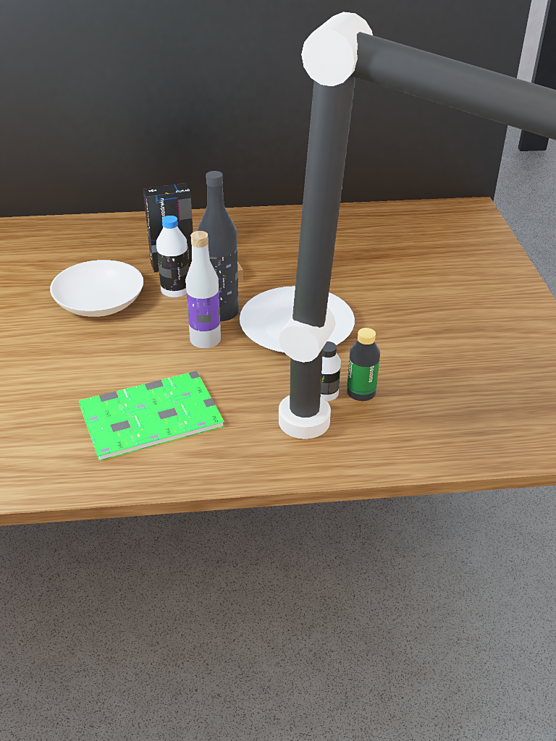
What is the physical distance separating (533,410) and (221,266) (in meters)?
0.63

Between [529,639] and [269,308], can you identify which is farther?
[529,639]

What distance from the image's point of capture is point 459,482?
133.9cm

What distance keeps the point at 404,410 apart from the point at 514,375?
237 mm

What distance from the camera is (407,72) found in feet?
3.23

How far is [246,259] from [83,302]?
0.37 metres

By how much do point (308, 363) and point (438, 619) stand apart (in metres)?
0.97

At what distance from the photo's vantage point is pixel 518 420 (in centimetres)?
144.8

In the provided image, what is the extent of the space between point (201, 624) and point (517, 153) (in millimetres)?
2946

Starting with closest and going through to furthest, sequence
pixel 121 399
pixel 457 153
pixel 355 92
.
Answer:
pixel 121 399
pixel 355 92
pixel 457 153

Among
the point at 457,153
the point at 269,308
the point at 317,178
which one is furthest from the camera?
the point at 457,153

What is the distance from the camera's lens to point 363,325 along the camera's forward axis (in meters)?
1.66

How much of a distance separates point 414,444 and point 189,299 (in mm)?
492

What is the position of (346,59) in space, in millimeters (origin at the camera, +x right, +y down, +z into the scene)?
(82, -371, 994)

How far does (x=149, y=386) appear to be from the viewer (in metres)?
1.49

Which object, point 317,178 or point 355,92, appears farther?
point 355,92

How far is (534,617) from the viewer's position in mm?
2003

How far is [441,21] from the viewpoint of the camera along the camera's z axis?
5.925ft

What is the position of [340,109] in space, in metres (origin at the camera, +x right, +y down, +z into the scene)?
(0.079, -0.331, 1.054)

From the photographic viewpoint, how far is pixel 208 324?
61.69 inches

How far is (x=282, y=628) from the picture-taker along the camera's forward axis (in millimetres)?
1974

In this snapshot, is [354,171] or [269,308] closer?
[269,308]

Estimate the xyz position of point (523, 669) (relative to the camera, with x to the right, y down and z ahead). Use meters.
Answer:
(0.560, 0.682, 1.896)
